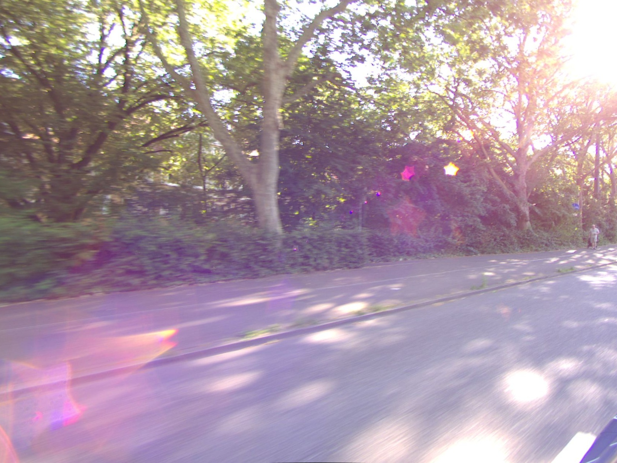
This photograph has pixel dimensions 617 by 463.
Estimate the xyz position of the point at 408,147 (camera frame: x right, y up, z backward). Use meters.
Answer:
(5.15, 4.11, -19.41)

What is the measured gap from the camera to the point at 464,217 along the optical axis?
19.2 metres

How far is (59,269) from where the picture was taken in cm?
755

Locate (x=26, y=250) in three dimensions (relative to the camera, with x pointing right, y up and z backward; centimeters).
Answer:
(-554, -36, -768)

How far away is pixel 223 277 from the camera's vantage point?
31.6 ft

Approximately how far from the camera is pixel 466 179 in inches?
797

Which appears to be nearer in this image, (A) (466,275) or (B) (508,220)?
(A) (466,275)

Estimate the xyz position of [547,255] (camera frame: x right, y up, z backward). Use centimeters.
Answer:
(1177, -113, -1855)

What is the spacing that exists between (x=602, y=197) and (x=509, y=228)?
1552 cm

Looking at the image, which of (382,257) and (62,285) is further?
(382,257)

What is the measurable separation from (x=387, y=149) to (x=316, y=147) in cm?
535

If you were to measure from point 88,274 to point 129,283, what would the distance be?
2.59 ft

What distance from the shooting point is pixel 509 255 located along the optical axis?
1811 cm

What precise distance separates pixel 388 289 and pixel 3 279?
7.55m

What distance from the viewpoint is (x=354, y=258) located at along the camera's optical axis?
41.6ft

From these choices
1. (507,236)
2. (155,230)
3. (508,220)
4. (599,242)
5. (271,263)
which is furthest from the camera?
(599,242)

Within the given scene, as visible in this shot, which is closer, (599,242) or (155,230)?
(155,230)

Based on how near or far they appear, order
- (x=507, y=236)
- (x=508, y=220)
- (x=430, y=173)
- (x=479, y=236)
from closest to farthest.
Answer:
(x=430, y=173) → (x=479, y=236) → (x=507, y=236) → (x=508, y=220)

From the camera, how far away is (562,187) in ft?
87.2

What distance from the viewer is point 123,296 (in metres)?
7.55

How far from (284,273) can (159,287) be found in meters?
3.38

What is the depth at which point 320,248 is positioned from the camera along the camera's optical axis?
12415 millimetres

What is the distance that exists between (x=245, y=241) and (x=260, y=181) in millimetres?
1709
